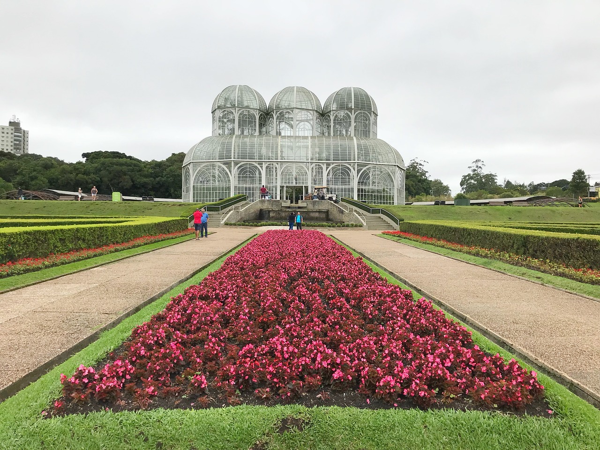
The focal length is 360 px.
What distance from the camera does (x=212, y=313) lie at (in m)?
4.55

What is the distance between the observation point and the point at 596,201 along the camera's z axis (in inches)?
1881

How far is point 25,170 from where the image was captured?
5706 centimetres

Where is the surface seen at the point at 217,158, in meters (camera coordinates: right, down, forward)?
(-9.38, -7.52, 40.62)

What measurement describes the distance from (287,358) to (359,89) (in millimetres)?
49198

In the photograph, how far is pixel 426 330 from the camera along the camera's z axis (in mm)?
4152

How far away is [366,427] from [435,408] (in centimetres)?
64

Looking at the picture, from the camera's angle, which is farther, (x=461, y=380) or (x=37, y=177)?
(x=37, y=177)

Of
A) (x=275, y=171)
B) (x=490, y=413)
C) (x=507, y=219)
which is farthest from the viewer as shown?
(x=275, y=171)

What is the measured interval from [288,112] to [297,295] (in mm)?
43449

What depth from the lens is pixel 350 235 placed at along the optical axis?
20.4 meters

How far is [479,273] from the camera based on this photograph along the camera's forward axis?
839cm

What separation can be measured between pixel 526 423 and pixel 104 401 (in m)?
3.12

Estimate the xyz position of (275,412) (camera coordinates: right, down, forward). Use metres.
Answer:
(-0.18, 1.37, 2.62)

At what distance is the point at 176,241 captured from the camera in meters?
16.2

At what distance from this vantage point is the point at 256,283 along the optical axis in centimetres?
623

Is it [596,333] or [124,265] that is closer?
[596,333]

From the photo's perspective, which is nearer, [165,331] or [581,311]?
[165,331]

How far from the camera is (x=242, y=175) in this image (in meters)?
41.1

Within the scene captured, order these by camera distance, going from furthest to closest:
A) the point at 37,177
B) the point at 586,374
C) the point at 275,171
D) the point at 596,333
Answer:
the point at 37,177
the point at 275,171
the point at 596,333
the point at 586,374

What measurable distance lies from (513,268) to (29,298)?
10.2 meters

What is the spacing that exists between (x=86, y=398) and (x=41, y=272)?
684 cm

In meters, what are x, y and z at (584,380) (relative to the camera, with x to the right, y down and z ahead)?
(2.47, 1.35, 3.11)
